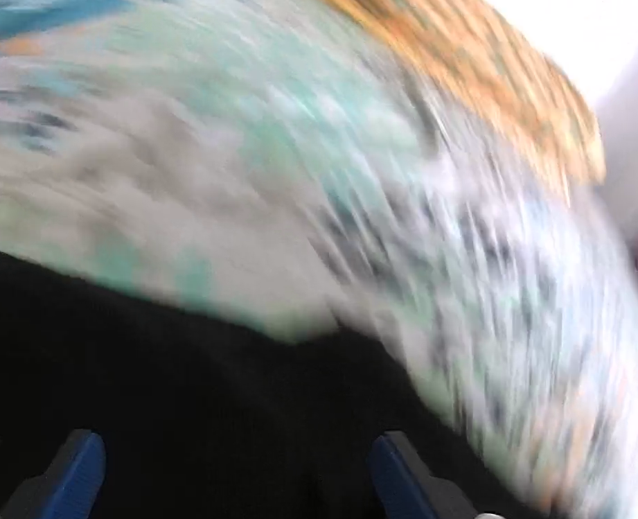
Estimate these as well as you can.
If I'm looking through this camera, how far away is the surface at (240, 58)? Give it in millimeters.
Estimated at 529 mm.
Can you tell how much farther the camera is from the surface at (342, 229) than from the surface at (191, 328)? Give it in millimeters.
By about 185 mm.
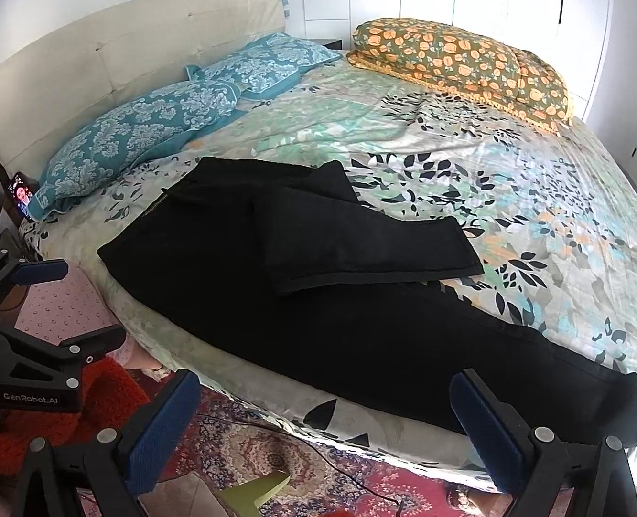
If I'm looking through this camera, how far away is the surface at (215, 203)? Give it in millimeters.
Estimated at 511 mm.
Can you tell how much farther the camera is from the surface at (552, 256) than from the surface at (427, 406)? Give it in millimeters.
By about 149 mm.
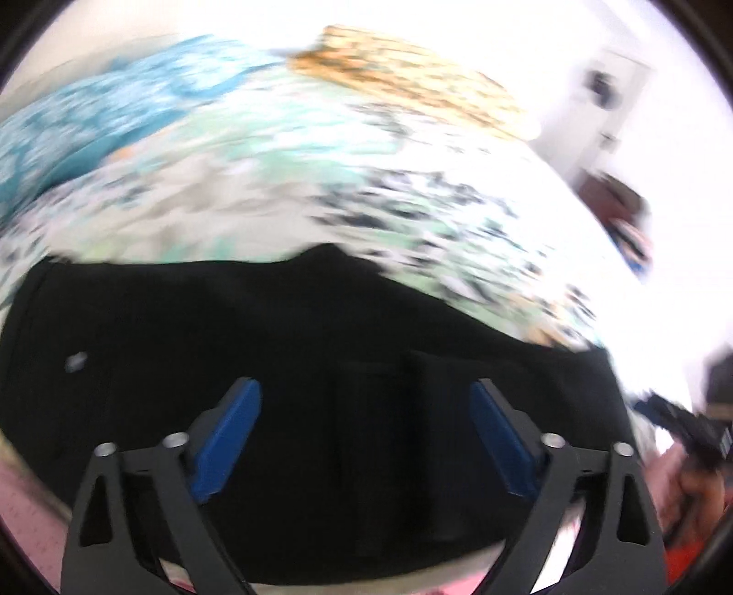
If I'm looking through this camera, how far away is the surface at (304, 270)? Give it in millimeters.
Estimated at 224 mm.
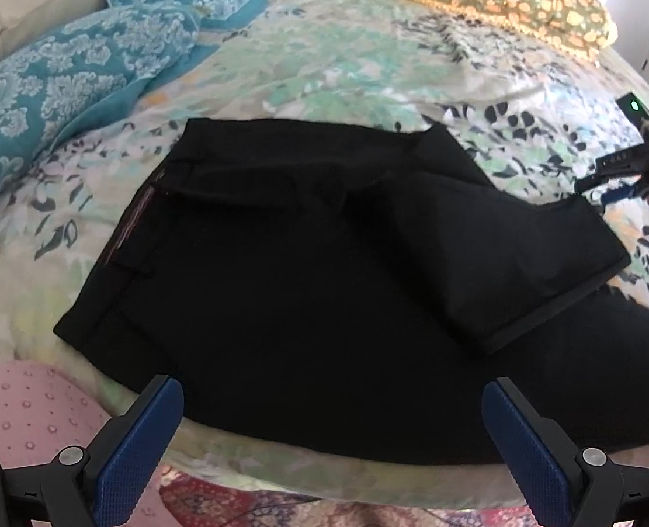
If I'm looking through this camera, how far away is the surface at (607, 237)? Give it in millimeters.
Estimated at 372 mm.
